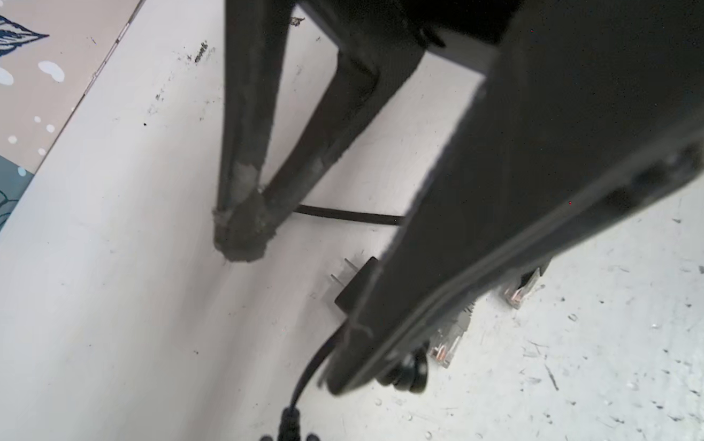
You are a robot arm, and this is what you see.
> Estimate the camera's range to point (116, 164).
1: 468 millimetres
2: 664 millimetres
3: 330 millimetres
3
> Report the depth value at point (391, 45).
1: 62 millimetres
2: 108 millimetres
2
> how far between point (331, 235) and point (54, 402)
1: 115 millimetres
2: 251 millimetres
2
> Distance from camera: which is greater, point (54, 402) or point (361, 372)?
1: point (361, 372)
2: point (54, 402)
2
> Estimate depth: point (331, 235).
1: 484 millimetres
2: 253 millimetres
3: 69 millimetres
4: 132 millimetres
2
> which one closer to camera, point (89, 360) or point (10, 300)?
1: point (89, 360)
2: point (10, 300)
1
